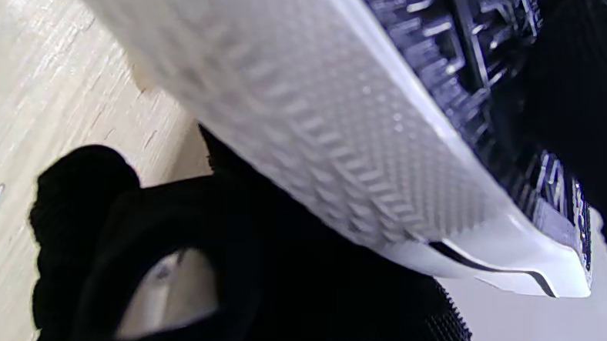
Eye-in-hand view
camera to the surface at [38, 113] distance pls Around 21.2 cm.
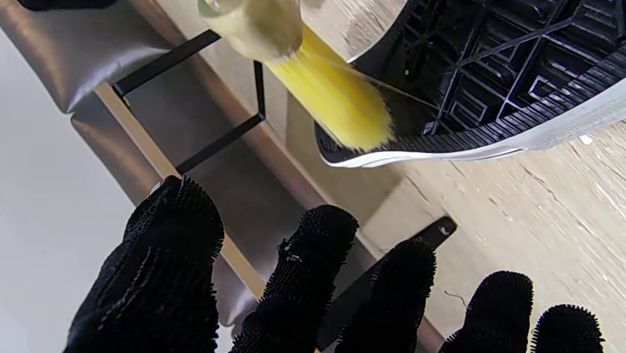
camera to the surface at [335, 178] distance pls Around 46.4 cm.
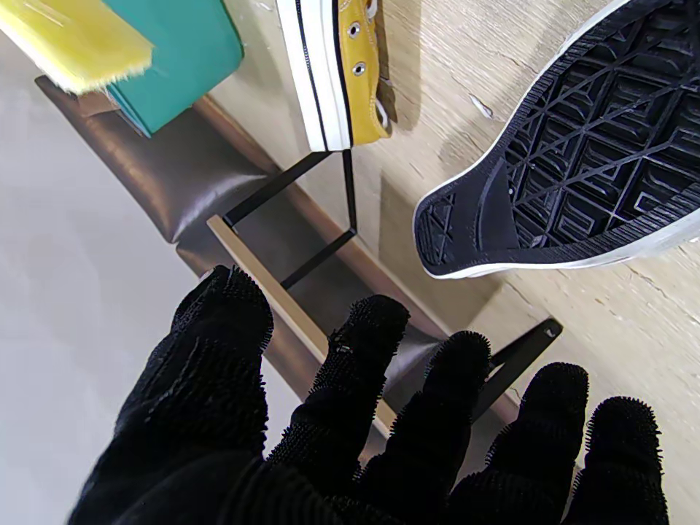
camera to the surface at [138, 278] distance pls Around 56.7 cm.
